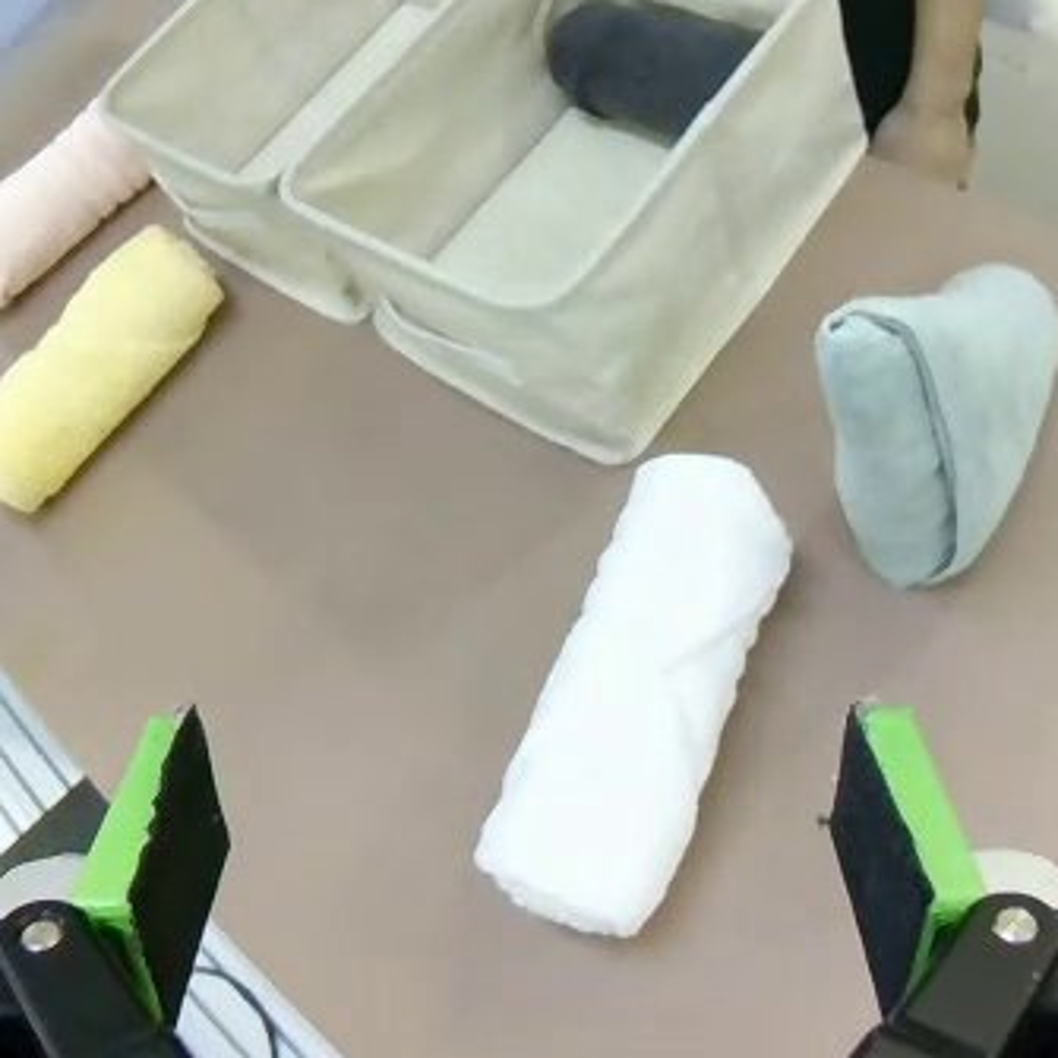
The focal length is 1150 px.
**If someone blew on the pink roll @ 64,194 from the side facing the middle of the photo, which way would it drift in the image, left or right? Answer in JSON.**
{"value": "left"}

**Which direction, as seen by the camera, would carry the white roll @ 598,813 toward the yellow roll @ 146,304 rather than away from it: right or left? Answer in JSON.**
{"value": "left"}

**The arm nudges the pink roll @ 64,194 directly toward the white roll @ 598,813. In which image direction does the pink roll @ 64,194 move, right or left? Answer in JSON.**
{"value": "right"}

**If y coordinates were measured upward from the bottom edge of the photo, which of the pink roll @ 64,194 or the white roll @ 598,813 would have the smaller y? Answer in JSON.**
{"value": "the white roll"}

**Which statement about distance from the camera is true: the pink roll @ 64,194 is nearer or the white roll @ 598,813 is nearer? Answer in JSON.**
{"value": "the white roll is nearer"}

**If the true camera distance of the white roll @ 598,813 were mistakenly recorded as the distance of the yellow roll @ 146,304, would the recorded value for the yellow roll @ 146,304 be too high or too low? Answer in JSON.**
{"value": "too low"}

